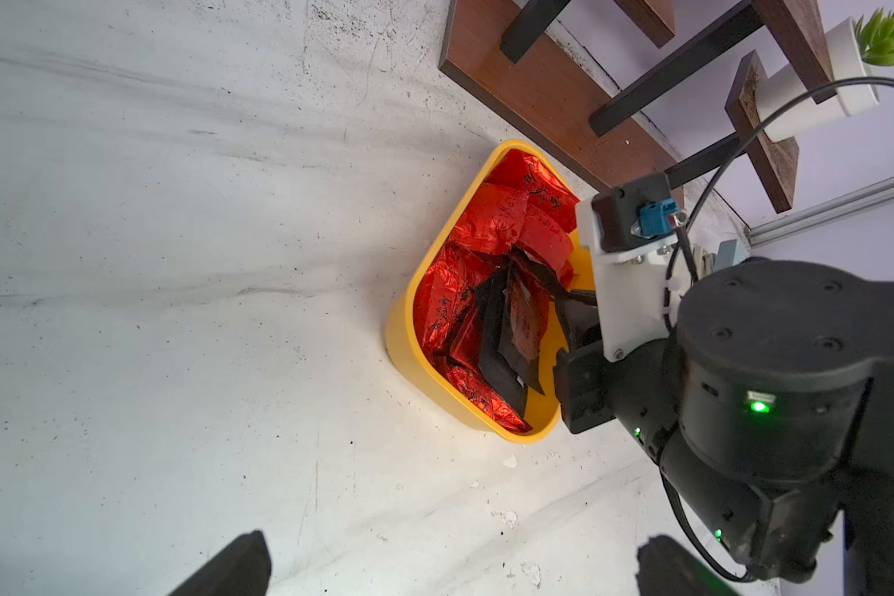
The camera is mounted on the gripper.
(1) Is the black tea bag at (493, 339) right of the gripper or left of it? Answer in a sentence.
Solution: To center on the black tea bag at (493, 339), the arm must translate right.
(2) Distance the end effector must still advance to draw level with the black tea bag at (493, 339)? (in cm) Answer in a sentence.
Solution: In the pointing direction, the distance still to close between the jaws and the black tea bag at (493, 339) is 20.2cm.
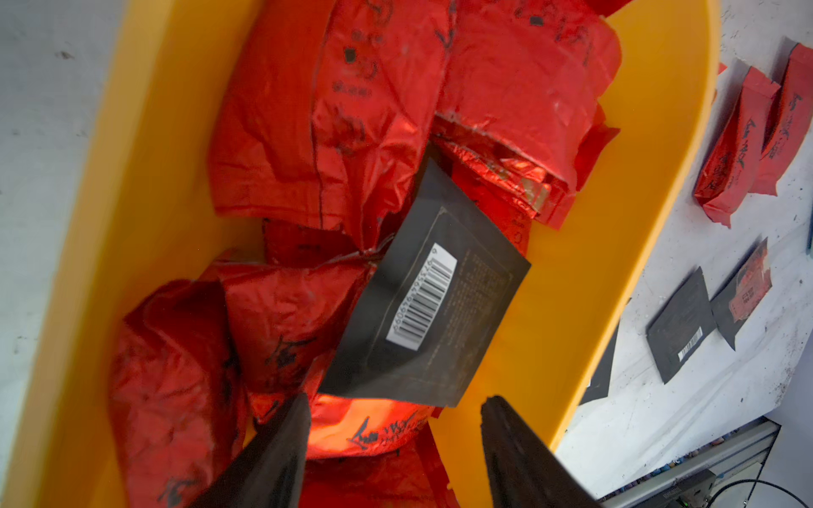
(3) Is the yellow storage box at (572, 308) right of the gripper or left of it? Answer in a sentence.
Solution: To center on the yellow storage box, the arm must translate right.
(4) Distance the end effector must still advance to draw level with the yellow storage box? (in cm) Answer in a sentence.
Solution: In the pointing direction, the distance still to close between the jaws and the yellow storage box is 3.9cm.
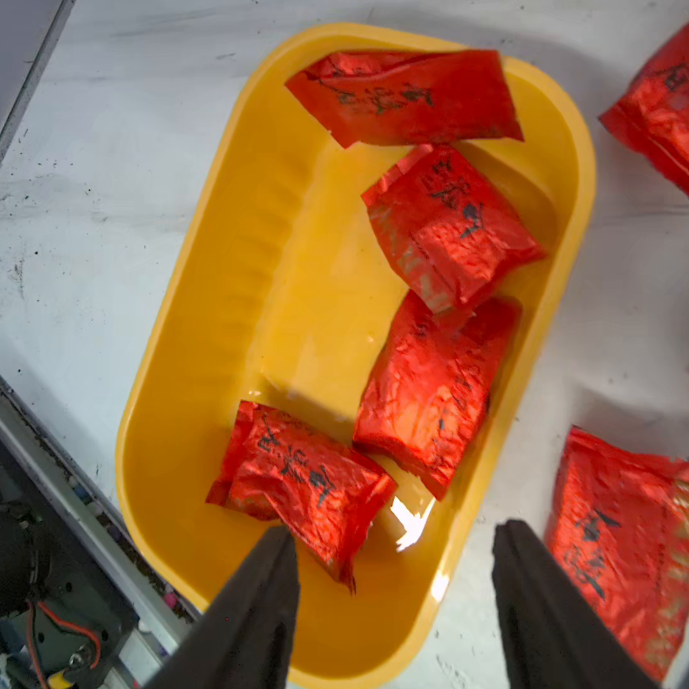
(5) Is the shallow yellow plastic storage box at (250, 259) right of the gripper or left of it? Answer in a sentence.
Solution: To center on the shallow yellow plastic storage box at (250, 259), the arm must translate left.
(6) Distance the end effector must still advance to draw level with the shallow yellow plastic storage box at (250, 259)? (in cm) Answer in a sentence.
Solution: In the pointing direction, the distance still to close between the jaws and the shallow yellow plastic storage box at (250, 259) is 15.9cm.
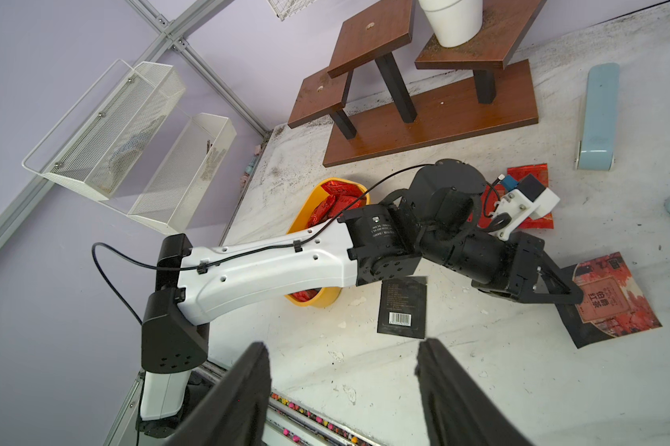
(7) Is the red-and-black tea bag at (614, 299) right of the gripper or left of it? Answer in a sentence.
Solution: To center on the red-and-black tea bag at (614, 299), the arm must translate right.
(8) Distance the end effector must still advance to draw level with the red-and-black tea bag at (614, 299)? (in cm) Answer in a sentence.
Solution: In the pointing direction, the distance still to close between the jaws and the red-and-black tea bag at (614, 299) is 16.7cm.
